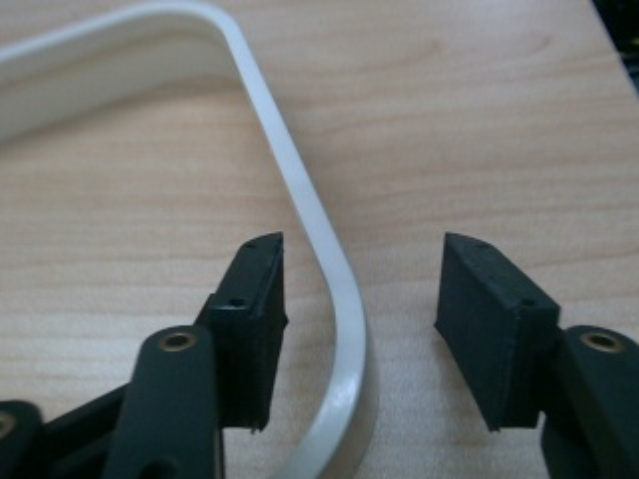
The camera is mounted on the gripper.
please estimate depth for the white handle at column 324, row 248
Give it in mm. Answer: 98 mm
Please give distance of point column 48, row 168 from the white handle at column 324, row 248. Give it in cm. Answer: 13.3 cm
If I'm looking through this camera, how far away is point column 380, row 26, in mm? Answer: 188 mm
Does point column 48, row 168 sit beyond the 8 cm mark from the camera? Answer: yes
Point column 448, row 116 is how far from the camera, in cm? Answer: 15.5 cm
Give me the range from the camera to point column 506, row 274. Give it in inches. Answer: 3.1 in
